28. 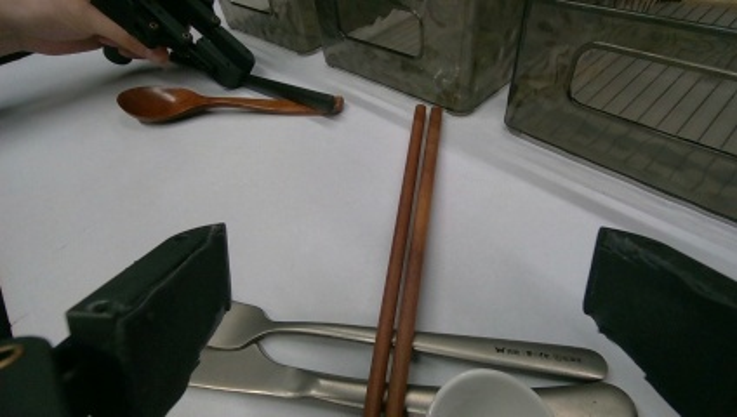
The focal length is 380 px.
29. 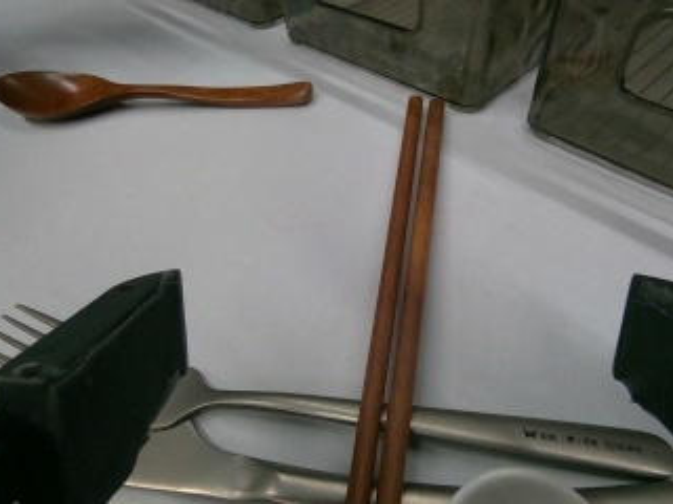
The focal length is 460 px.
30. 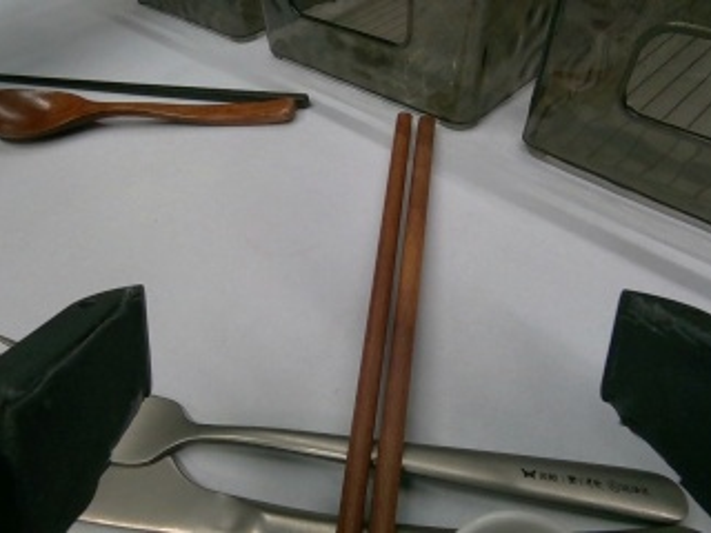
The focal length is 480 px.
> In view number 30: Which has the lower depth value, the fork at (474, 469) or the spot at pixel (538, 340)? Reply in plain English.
I'd say the fork at (474, 469).
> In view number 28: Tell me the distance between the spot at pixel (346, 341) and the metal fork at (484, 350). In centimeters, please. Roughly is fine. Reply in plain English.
Estimated: 5 centimetres.
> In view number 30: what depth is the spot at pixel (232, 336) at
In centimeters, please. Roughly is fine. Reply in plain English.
About 16 centimetres from the camera.
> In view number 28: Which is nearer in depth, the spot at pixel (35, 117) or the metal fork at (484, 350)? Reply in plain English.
The nearer one is the metal fork at (484, 350).
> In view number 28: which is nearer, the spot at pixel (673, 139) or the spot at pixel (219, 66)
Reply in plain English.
The spot at pixel (673, 139) is closer to the camera.
